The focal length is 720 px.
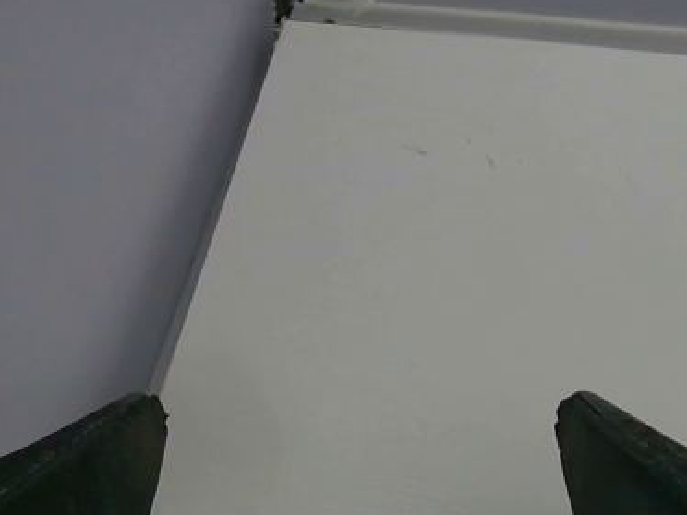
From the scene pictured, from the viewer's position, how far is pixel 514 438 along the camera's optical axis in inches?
15.73

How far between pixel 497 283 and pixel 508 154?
11.5 cm

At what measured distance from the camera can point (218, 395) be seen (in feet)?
1.409

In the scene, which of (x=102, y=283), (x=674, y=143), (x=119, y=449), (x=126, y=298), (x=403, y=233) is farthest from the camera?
(x=674, y=143)

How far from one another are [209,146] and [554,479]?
348mm

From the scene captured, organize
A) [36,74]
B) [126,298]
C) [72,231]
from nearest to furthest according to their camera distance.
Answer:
[36,74] → [72,231] → [126,298]

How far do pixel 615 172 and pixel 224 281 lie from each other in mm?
284

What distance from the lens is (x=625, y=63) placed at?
57.7 cm

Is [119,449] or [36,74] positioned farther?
[36,74]

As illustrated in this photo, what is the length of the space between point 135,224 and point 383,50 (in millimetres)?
259

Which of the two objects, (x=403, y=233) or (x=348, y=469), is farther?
(x=403, y=233)

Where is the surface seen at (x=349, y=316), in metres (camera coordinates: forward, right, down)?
(0.456, 0.004, 0.038)

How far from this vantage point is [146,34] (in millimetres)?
455

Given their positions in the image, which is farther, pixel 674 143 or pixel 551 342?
pixel 674 143

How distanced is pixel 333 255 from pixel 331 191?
2.22 inches

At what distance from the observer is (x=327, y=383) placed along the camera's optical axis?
0.429 m

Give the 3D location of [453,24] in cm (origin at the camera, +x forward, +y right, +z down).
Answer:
(63.8, 9.6, -20.0)

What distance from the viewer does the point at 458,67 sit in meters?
0.585

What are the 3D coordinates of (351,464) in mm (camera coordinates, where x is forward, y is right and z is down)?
(398, 5, 116)

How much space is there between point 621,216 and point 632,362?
4.47 inches

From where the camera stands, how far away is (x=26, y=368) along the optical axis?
1.191 ft

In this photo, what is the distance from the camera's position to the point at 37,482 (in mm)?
96

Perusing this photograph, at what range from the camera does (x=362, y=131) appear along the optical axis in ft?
1.805
